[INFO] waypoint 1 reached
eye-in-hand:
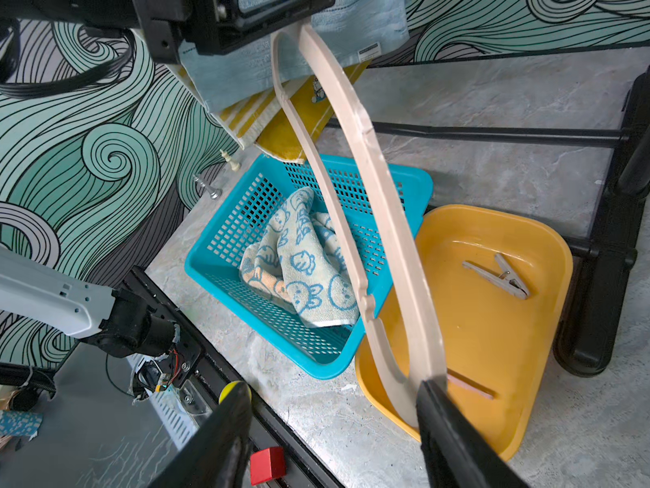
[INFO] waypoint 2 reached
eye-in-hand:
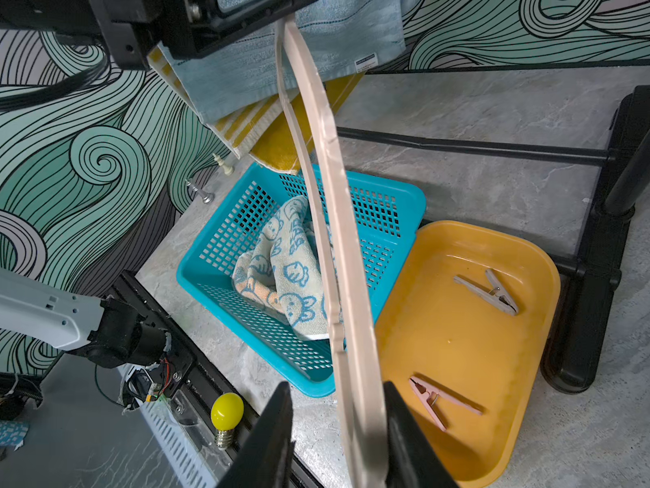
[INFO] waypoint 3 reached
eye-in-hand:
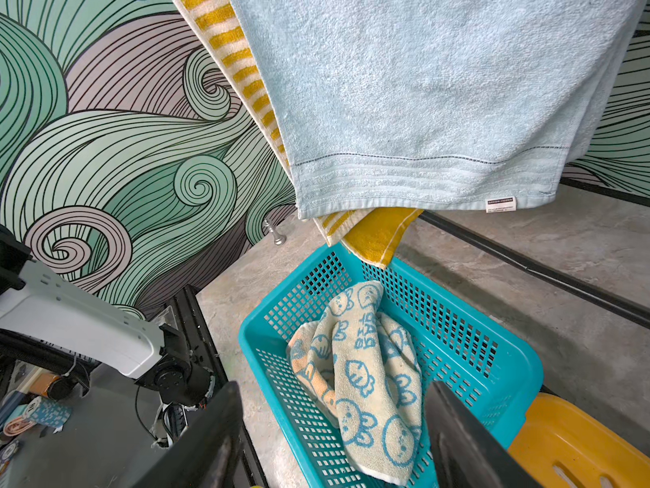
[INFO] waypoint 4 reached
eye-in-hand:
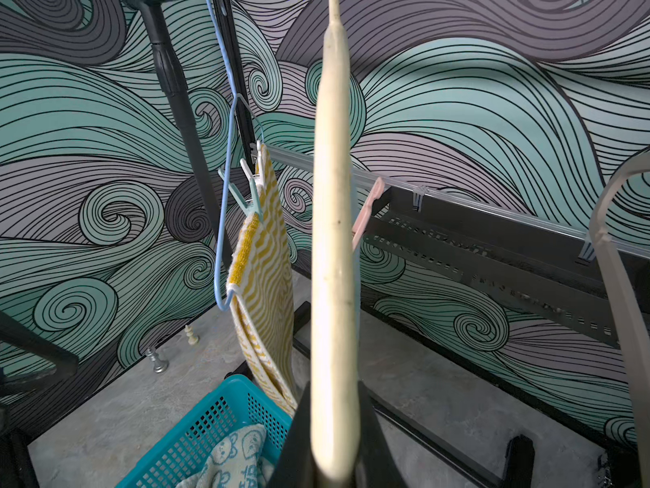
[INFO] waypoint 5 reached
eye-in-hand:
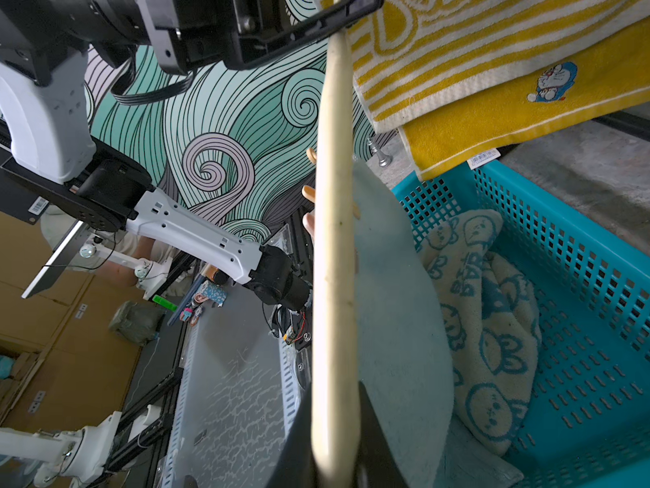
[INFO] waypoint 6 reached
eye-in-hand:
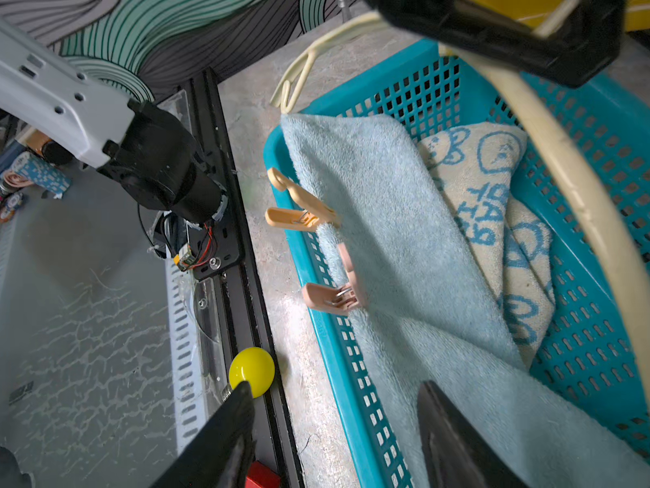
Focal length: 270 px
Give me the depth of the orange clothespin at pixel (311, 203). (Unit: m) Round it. approximately 0.18 m
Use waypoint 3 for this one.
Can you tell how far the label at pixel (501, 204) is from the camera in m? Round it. approximately 0.31 m
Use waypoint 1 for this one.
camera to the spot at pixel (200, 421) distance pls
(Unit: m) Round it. approximately 0.43 m
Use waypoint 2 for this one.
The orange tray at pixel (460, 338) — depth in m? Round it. approximately 0.35 m
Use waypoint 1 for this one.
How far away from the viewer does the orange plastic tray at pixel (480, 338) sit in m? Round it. approximately 0.33 m
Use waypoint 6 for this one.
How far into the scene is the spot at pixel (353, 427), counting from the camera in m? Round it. approximately 0.17 m
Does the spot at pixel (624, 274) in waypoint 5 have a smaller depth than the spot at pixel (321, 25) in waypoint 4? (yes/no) yes
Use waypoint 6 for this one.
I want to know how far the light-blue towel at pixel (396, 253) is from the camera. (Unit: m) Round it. approximately 0.23 m
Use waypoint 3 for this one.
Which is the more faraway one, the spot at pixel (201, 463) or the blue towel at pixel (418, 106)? the blue towel at pixel (418, 106)
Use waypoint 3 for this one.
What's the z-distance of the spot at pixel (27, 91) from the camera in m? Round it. approximately 0.46 m
